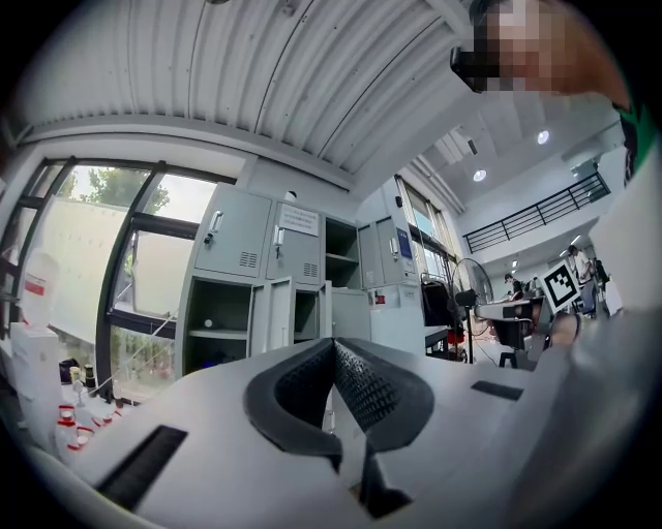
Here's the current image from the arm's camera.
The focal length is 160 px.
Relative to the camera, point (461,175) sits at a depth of 3943 mm.
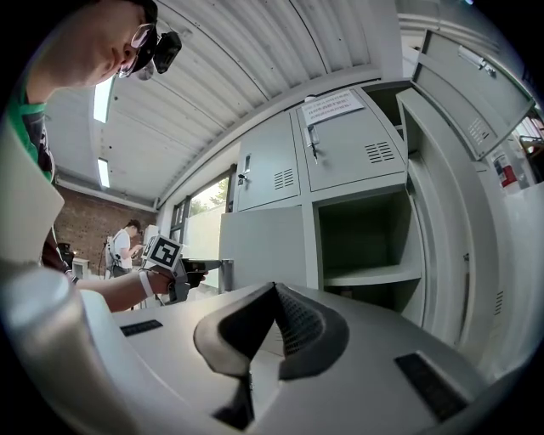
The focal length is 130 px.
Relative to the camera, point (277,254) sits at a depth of 359 mm.
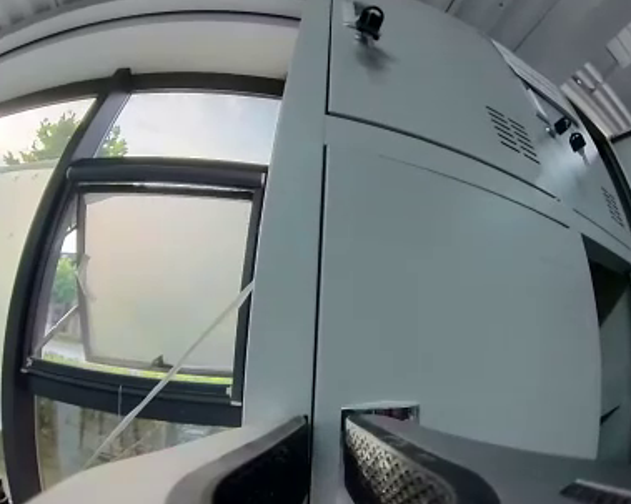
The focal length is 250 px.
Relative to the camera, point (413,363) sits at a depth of 123 mm.
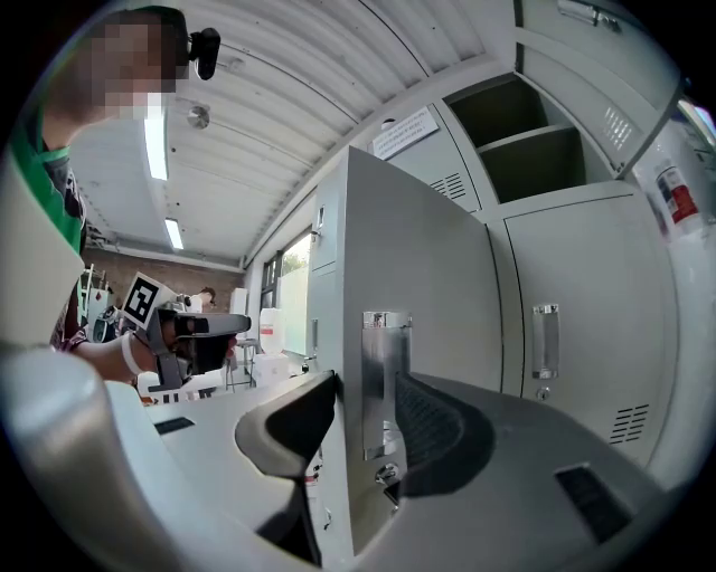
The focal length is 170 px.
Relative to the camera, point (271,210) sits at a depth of 2404 mm.
